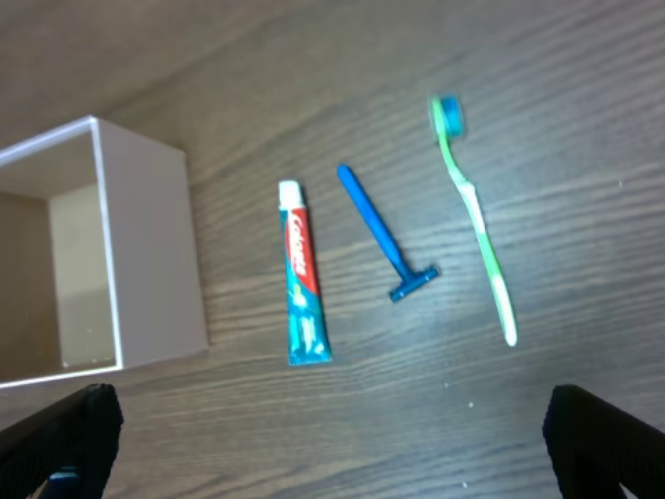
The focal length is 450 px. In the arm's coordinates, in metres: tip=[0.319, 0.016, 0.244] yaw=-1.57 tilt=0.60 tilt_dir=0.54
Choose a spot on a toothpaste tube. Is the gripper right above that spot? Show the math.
Toothpaste tube: at (309, 347)
Going straight down, the gripper lands at: (442, 321)
Offset right in the picture ≈ -0.101 m
Offset up in the picture ≈ -0.023 m
Picture right, in the arm's axes = (cos(yaw), sin(yaw)) = (cos(-1.57), sin(-1.57)) = (0.001, -1.000)
Picture up, in the arm's axes = (-sin(yaw), cos(yaw)) = (1.000, 0.001)
Move = offset right × picture right + offset up × picture up = -0.101 × (0.001, -1.000) + (-0.023) × (1.000, 0.001) = (-0.023, 0.101) m
Goal = tip + move = (0.319, 0.016) + (-0.023, 0.101) = (0.296, 0.117) m
Length of the move = √((-0.023)² + 0.101²) = 0.104 m
Lined up (within 0.02 m)? 0.104 ≥ 0.02, so no
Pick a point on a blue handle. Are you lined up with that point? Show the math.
Blue handle: at (347, 175)
Going straight down, the gripper lands at: (442, 321)
Offset right in the picture ≈ -0.072 m
Offset up in the picture ≈ 0.113 m
Picture right, in the arm's axes = (cos(yaw), sin(yaw)) = (cos(-1.57), sin(-1.57)) = (0.001, -1.000)
Picture up, in the arm's axes = (-sin(yaw), cos(yaw)) = (1.000, 0.001)
Move = offset right × picture right + offset up × picture up = -0.072 × (0.001, -1.000) + 0.113 × (1.000, 0.001) = (0.113, 0.072) m
Goal = tip + move = (0.319, 0.016) + (0.113, 0.072) = (0.432, 0.088) m
Length of the move = √(0.113² + 0.072²) = 0.134 m
Lined up (within 0.02 m)? 0.134 ≥ 0.02, so no
